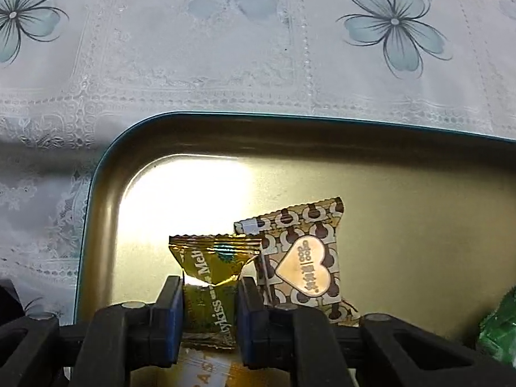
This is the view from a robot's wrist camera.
If you traced a finger across the picture starting from its right side, would it hit the heart after the gold packet seen at (x=211, y=262)? Answer: No.
If the robot finishes with the heart and moves on to the gold packet seen at (x=211, y=262), is its sideways motion in the image to the right or left? Answer: Left.
